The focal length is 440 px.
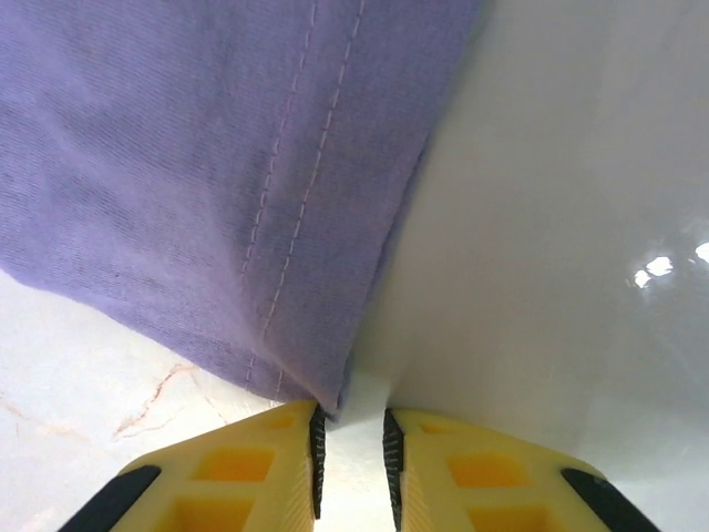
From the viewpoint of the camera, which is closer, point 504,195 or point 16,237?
point 504,195

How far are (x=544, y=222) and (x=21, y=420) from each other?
0.495 ft

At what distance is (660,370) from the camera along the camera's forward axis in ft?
0.23

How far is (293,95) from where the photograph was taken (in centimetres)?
6.9

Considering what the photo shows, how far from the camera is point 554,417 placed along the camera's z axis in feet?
0.26

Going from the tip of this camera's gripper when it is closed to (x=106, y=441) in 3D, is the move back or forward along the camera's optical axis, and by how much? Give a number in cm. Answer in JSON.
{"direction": "forward", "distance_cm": 2.7}

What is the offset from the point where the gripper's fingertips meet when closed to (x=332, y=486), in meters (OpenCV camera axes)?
(-0.006, 0.019, 0.010)

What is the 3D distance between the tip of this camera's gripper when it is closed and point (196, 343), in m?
0.04

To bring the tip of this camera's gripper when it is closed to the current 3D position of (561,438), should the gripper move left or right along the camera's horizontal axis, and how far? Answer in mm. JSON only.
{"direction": "right", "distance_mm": 38}

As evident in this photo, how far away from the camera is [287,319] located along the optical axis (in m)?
0.08

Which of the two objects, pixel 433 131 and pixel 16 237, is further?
pixel 16 237

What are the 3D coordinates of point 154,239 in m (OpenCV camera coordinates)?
(-0.040, -0.005, 0.087)

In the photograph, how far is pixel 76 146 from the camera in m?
0.08

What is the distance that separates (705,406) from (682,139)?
0.148 ft

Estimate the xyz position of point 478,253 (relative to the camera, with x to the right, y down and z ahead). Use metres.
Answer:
(0.021, -0.002, 0.072)

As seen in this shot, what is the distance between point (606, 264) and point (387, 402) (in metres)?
0.05

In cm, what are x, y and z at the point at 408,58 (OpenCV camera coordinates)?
(0.8, -3.0, 6.2)

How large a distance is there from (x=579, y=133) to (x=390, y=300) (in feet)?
0.13

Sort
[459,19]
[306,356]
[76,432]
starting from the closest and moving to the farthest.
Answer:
[459,19]
[306,356]
[76,432]

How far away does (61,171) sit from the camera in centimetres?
8.7

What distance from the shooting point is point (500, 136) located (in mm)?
64

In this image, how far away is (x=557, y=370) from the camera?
76 millimetres

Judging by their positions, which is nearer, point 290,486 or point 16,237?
point 290,486

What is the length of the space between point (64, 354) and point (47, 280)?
2.4cm

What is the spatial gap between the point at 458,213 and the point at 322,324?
0.108 ft

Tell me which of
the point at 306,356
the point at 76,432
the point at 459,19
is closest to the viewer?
the point at 459,19

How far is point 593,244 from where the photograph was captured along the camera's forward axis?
6.6 centimetres
